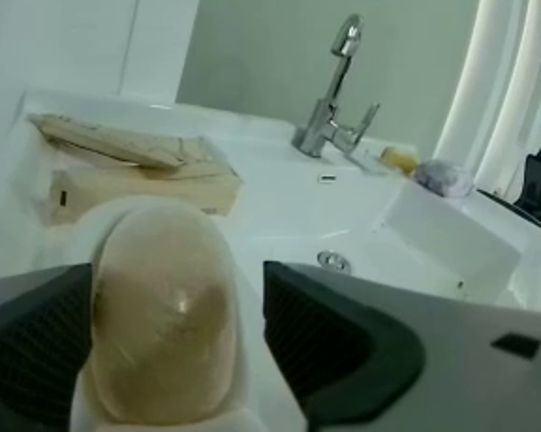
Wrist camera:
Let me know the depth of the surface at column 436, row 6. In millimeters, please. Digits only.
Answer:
936
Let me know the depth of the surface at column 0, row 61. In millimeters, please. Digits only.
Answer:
221
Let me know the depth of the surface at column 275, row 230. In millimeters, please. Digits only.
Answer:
511
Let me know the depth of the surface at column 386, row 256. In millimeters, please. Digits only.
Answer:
623
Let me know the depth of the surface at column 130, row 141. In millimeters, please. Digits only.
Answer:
265
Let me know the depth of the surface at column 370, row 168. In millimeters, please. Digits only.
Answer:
613
